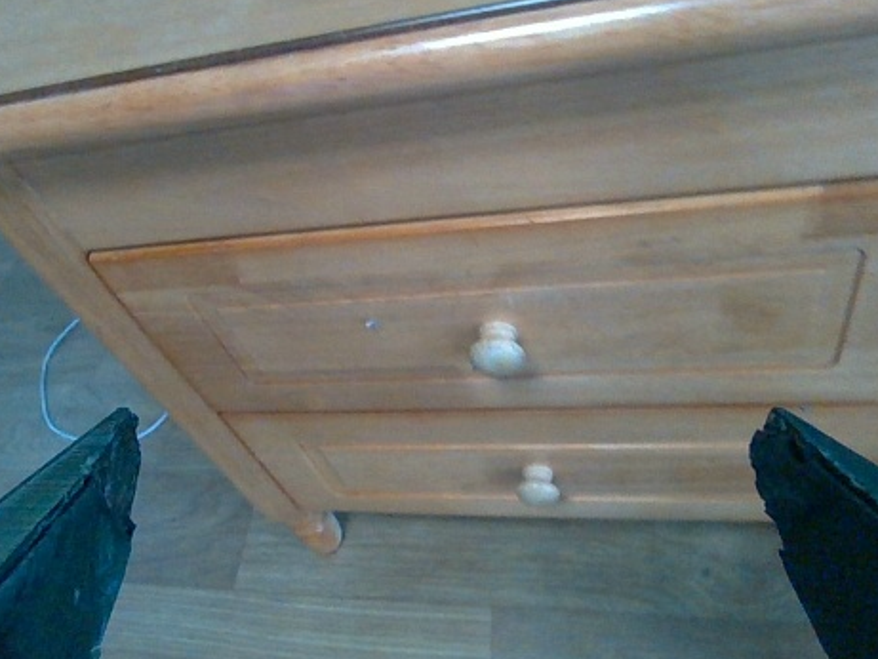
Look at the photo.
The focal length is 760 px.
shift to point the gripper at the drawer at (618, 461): Right by 13.3 centimeters, down by 24.9 centimeters.
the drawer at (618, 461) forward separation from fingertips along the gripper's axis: 24.1 centimeters.
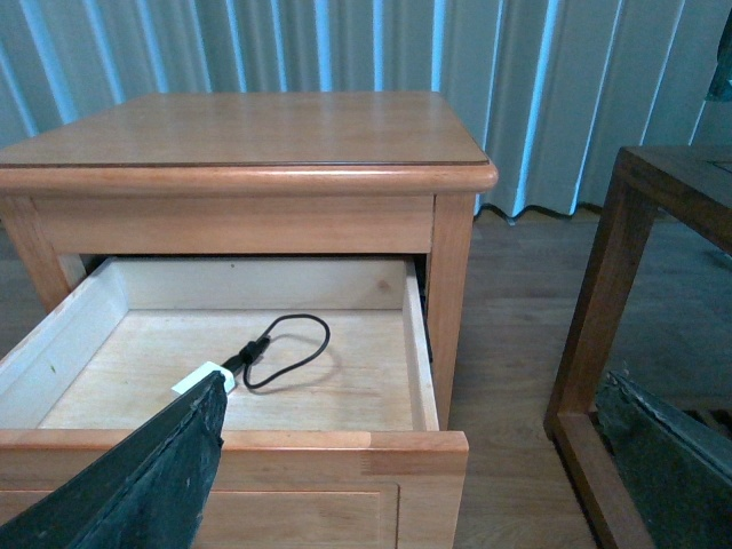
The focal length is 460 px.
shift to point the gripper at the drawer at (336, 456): Left by 2.5 centimeters, down by 14.4 centimeters.
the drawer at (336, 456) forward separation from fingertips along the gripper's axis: 9.5 centimeters.
